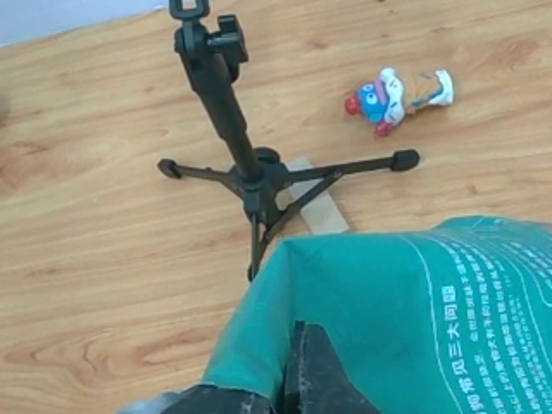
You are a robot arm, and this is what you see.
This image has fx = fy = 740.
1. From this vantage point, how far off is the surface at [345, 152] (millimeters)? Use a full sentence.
The range from the camera to the surface at [345, 152] is 567 mm.
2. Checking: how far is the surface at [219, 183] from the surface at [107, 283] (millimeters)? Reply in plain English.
Straight-line distance, the surface at [219, 183] to the surface at [107, 283]: 113 mm.
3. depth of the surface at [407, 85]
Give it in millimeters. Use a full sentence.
Measured from the camera, the surface at [407, 85] is 549 mm away.
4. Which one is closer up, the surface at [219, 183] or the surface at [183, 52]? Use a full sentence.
In the depth comparison of the surface at [219, 183] and the surface at [183, 52], the closer one is the surface at [183, 52].
